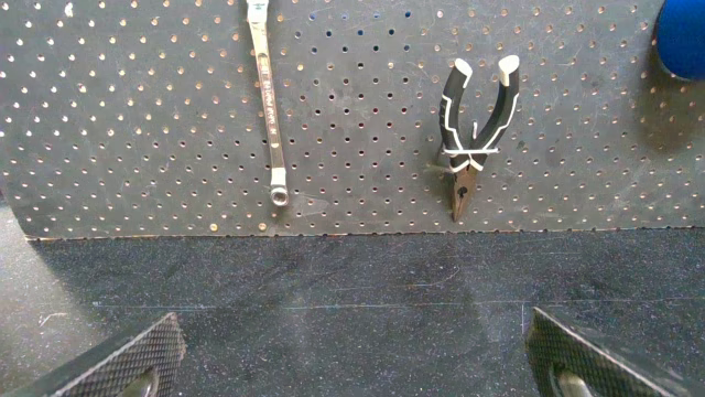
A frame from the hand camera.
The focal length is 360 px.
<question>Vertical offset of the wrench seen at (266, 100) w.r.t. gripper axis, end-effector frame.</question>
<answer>0.5 in up</answer>
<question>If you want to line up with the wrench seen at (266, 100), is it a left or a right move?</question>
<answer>Left</answer>
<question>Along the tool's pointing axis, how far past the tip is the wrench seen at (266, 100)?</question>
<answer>9.2 in</answer>
